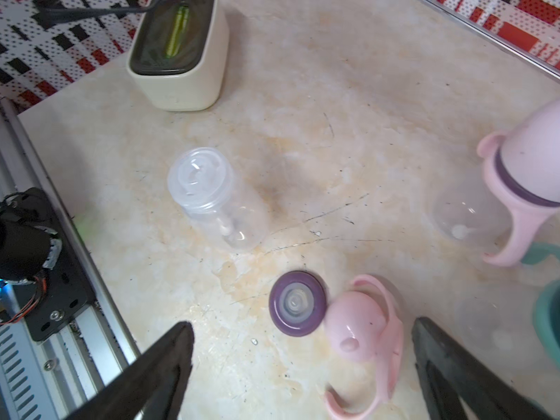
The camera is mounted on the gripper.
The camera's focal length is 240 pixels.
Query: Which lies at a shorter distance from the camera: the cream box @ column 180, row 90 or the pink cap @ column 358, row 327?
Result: pink cap
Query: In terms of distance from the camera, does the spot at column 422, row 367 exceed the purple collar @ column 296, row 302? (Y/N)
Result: N.
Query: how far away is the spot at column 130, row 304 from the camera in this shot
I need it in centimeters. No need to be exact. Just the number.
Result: 31
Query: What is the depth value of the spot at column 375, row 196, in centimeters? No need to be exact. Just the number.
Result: 32
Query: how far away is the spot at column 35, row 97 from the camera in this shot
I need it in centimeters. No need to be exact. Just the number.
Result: 49
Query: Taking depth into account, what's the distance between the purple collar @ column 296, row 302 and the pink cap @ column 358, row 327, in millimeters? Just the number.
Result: 69
